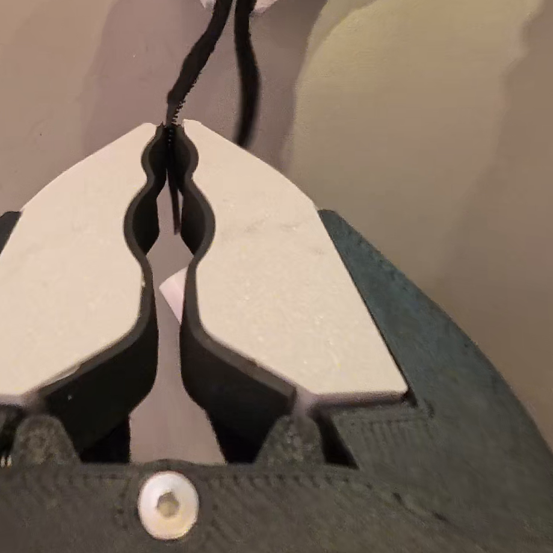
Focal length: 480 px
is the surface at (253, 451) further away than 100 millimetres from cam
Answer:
No.
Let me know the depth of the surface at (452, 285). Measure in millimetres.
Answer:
About 227 millimetres.
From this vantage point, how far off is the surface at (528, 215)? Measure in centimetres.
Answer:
About 23.5 centimetres.
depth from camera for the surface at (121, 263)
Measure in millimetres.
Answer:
About 81 millimetres.
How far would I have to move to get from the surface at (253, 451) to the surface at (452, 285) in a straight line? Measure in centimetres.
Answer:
About 17.3 centimetres.
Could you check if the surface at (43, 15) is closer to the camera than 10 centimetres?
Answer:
No.
